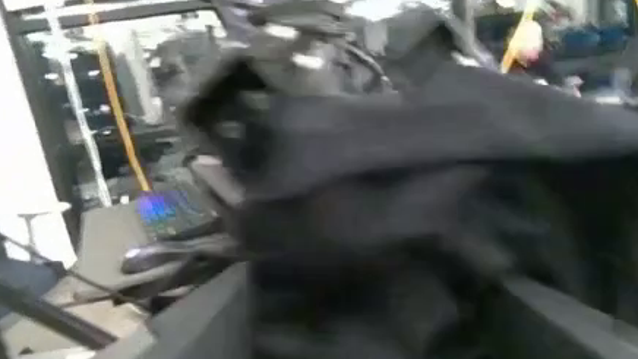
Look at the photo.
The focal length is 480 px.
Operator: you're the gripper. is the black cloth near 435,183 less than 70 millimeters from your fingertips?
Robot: Yes.
